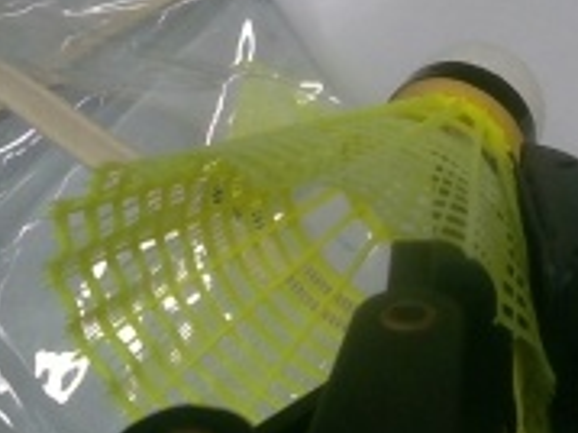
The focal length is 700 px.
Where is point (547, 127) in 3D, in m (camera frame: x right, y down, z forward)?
(0.134, -0.046, 0.347)

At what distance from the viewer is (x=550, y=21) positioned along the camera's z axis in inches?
13.80

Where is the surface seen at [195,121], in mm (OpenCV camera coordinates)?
(-44, -48, 360)

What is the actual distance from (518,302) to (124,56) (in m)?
0.310

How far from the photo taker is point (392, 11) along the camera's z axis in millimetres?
357

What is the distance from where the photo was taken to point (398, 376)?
6.5 cm

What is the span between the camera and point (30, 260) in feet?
1.192

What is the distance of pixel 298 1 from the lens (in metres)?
0.361

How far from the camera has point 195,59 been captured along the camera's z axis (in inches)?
14.26

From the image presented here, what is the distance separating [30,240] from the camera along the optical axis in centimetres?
36.4

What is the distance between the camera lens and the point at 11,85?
176 mm
